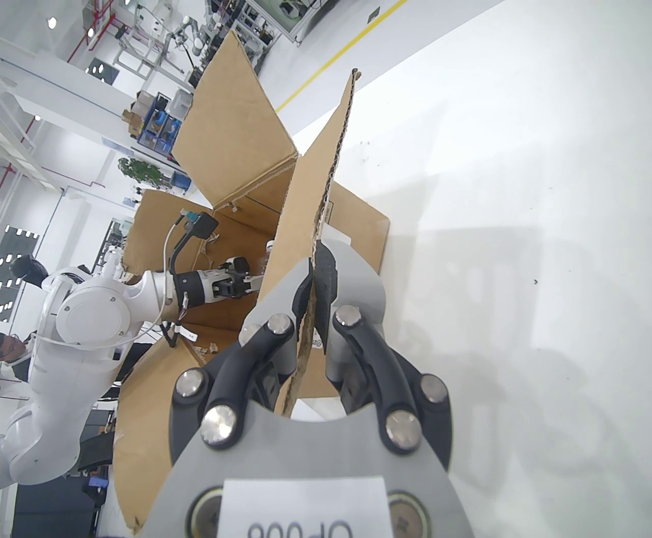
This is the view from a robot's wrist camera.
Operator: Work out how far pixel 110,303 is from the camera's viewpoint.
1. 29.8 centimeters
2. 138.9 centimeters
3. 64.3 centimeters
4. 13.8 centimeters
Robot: 1
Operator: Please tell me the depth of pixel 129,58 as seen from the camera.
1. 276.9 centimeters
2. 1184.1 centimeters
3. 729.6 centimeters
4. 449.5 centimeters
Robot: 4
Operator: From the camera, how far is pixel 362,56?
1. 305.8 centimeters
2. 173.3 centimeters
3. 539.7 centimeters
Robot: 2
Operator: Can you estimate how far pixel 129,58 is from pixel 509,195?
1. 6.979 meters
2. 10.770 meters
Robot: 1
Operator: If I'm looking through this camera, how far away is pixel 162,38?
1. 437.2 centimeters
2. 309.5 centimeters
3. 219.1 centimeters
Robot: 1
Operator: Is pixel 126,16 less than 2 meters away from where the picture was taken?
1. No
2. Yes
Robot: 1
